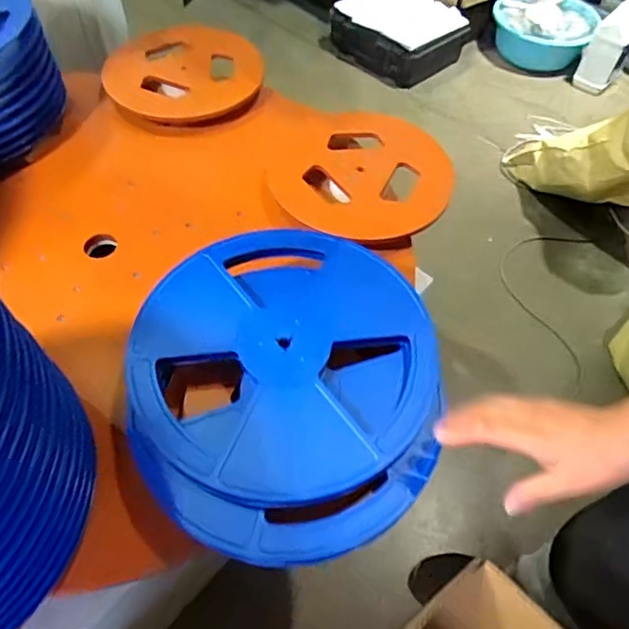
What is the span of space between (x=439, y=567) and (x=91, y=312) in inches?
28.89

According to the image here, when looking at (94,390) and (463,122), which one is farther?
(463,122)

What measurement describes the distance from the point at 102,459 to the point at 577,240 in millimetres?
1377

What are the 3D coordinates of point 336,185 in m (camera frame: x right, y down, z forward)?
(0.032, -0.191, 0.809)

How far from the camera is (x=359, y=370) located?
0.582m

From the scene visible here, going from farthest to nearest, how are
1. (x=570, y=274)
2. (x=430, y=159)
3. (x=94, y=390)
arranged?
(x=570, y=274), (x=430, y=159), (x=94, y=390)

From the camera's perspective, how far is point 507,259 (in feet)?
4.874

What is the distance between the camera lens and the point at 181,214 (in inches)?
32.17

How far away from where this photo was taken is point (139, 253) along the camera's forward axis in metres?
0.769

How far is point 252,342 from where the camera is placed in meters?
0.585

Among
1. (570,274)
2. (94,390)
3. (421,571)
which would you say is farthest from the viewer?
(570,274)

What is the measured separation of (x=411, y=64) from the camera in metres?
1.889

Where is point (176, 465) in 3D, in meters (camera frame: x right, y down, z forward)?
(-0.130, 0.141, 0.510)

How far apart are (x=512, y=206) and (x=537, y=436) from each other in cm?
129.9

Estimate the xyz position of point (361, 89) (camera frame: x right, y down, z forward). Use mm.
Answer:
(167, -799, 1934)

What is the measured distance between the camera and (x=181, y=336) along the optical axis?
1.903 ft

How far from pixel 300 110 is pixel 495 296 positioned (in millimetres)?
768

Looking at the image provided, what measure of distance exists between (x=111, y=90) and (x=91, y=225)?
268 mm

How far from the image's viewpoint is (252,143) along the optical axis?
0.867 m

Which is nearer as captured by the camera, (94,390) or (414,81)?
(94,390)

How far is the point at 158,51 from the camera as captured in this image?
985 mm

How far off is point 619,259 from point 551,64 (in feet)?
2.901

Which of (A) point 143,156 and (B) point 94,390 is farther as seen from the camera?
(A) point 143,156
